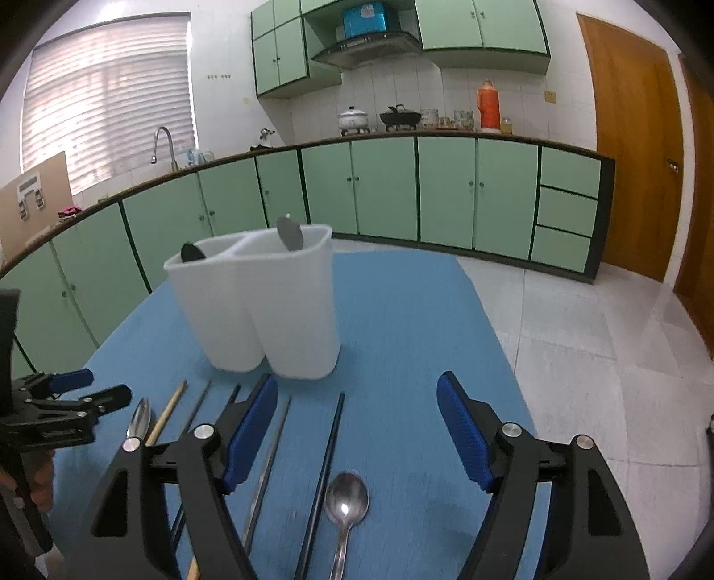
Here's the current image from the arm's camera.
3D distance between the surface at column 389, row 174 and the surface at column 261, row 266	1662 mm
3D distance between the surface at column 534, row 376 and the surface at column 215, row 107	2680 mm
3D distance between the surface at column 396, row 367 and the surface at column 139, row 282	1474 mm
